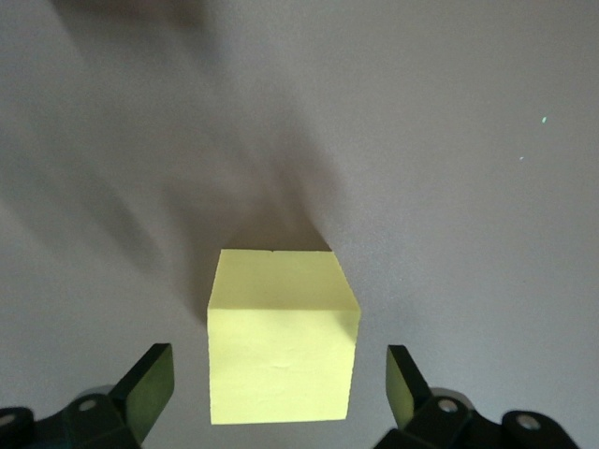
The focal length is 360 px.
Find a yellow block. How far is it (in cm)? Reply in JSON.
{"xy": [282, 335], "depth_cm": 14.5}
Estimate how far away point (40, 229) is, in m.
0.182
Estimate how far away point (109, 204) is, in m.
0.181
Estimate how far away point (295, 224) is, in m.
0.196
